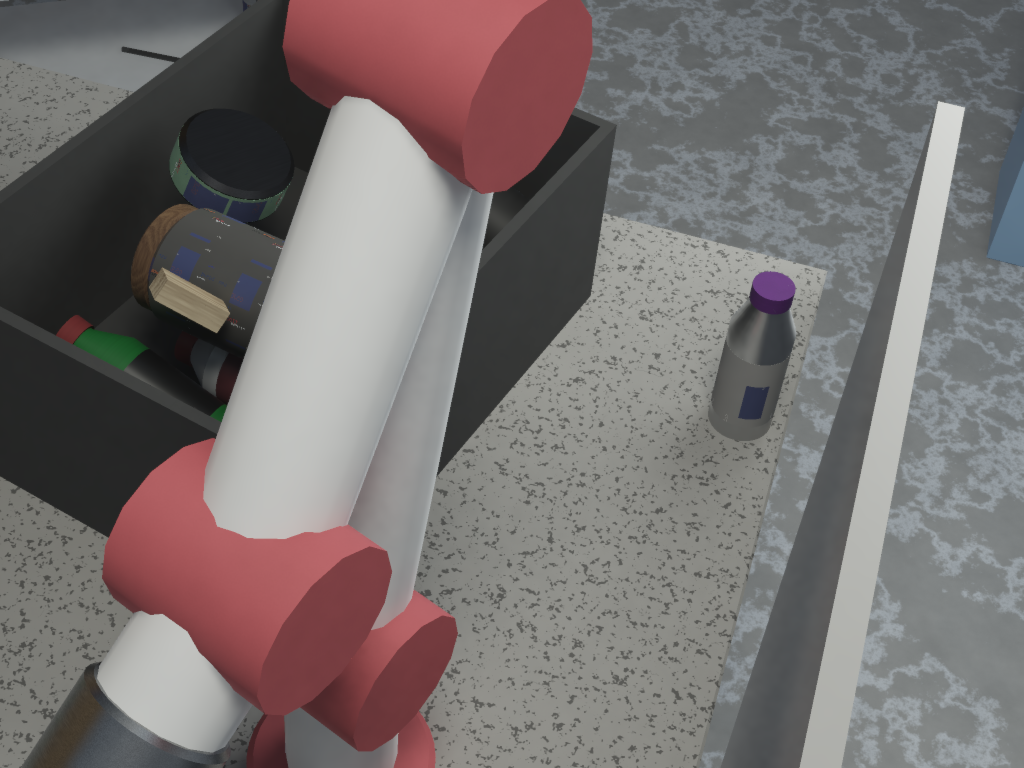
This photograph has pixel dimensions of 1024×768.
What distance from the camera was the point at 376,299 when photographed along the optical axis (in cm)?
64.4

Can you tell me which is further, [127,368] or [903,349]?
[127,368]

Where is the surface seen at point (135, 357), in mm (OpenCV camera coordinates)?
(-257, -18, 1103)

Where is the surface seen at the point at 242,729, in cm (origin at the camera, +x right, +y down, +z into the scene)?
(-16.6, 21.3, 99.7)

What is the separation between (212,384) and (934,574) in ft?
4.248

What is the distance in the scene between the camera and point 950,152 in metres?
1.167

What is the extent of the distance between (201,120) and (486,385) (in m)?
0.277

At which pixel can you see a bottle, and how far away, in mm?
(754,360), 1136 mm

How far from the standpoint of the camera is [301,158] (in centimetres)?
136.0

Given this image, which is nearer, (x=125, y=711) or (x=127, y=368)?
(x=125, y=711)

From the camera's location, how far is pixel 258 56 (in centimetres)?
126.2

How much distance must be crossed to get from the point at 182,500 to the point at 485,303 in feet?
1.440

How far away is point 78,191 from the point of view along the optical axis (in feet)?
3.706

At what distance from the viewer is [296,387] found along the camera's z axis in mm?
651

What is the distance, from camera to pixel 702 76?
2896 mm

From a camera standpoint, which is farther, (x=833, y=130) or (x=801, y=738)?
(x=833, y=130)

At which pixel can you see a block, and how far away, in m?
(189, 300), 1.039 m

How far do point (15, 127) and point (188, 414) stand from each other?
55.2 cm

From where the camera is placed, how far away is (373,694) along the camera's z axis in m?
0.816
